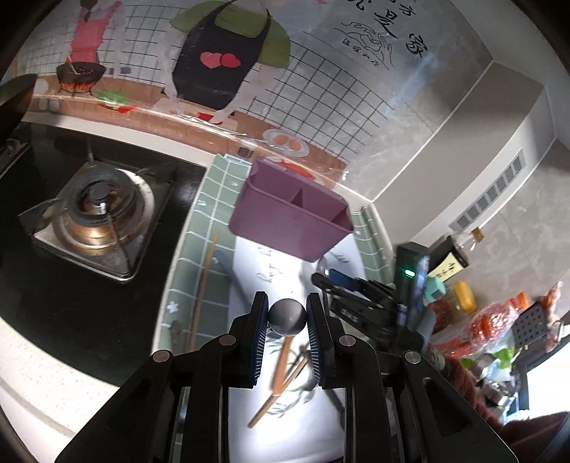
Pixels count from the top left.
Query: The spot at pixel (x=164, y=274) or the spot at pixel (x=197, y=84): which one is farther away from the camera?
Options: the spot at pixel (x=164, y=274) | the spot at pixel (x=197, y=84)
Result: the spot at pixel (x=197, y=84)
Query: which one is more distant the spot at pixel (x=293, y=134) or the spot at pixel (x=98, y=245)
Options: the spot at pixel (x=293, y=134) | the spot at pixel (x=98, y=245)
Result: the spot at pixel (x=293, y=134)
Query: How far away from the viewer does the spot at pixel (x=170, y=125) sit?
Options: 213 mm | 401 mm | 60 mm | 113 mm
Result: 401 mm
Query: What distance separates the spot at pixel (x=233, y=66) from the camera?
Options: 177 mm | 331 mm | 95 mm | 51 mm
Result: 331 mm
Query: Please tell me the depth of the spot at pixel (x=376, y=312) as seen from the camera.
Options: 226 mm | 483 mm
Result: 226 mm
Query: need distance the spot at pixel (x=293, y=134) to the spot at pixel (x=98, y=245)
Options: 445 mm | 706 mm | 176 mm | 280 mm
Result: 445 mm
